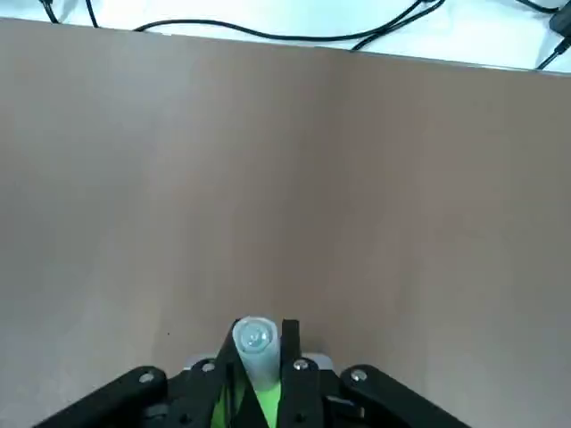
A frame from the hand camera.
Q: Which is farther out, the green pen @ (266, 398) or the spot at pixel (496, 150)?
A: The spot at pixel (496, 150)
Q: Taking the spot at pixel (178, 412) as the reference, how far behind it is the spot at pixel (344, 382) in depth? A rough figure will do. Spell it out.
A: Two centimetres
Q: Work out how far the spot at pixel (419, 189) is from the camera's viewpoint. A rough figure will do. Spell it out.
A: Thirty-two centimetres
Q: Distance of the spot at pixel (344, 382) relative to the spot at pixel (178, 412)? A rough figure will do. Spell it out.
A: Five centimetres
Q: What's the range from the camera to the spot at pixel (442, 192)? A rough figure will do. Spell it out.
A: Thirty-two centimetres
Q: From where this photo was taken, how far away is the spot at pixel (185, 24)? A rough figure will do. Spell it out.
A: Thirty-nine centimetres
Q: what depth is the spot at pixel (378, 171) at
A rough figure will do. Spell it out.
A: Thirty-three centimetres
